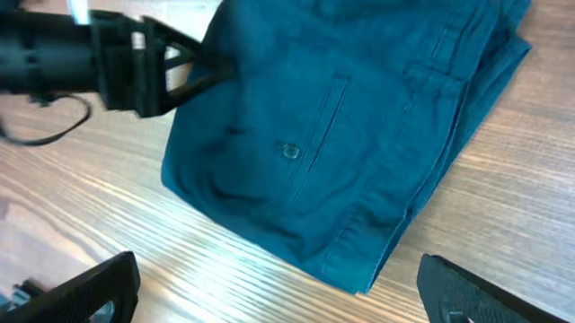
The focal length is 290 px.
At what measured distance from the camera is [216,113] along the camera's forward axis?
28.5 cm

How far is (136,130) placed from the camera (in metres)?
0.366

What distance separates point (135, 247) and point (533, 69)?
0.459 meters

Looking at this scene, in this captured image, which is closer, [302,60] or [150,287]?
[302,60]

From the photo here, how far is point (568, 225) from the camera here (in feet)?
0.716

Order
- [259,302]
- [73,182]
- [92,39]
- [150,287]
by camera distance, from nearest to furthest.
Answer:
[92,39] → [259,302] → [150,287] → [73,182]

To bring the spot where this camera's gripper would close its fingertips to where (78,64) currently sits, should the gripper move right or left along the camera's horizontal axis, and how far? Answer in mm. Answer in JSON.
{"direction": "left", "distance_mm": 140}

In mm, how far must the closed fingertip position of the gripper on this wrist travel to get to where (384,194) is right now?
173

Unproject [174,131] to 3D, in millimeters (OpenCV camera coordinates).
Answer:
(-115, -31, 306)

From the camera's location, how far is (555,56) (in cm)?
21.4

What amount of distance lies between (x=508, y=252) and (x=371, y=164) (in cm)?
13.0

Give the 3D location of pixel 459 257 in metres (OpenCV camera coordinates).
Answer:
(0.149, 0.082, 0.246)

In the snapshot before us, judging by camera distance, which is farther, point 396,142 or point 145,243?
point 145,243

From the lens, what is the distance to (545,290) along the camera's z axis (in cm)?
22.7

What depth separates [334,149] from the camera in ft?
0.828

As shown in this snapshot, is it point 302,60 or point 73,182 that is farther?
point 73,182

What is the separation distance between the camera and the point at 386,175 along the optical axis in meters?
0.243

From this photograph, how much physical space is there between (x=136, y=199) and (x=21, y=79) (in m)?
0.217

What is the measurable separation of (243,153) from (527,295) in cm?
26.6

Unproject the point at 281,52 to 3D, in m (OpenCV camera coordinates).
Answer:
(-0.003, -0.093, 0.251)

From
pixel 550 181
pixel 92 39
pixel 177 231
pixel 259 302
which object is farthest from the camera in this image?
pixel 177 231

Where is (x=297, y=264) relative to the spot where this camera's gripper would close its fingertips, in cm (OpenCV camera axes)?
(1.3, 6.5, 18.6)

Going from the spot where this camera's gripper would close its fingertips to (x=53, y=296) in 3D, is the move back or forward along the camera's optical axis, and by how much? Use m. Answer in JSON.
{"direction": "back", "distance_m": 0.032}

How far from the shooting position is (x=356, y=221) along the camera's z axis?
0.256 meters

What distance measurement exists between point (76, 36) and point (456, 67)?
0.269 m

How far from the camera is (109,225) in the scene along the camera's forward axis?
0.398 m

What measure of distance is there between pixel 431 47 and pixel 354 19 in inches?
2.46
